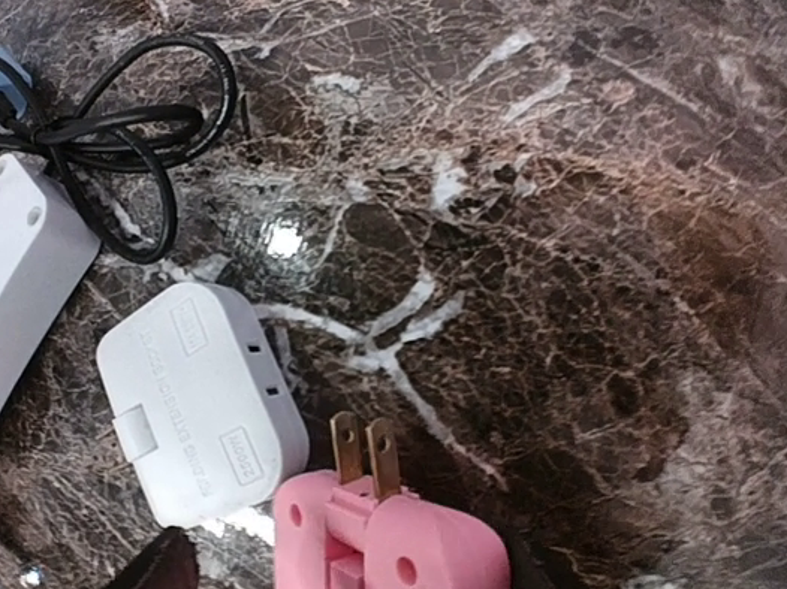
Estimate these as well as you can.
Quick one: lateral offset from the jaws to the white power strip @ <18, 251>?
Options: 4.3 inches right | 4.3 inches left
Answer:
4.3 inches left
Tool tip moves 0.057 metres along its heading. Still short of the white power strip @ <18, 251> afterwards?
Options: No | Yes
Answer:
Yes
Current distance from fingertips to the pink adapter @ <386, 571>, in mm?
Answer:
8 millimetres
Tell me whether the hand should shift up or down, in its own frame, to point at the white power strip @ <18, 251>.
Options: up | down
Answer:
up
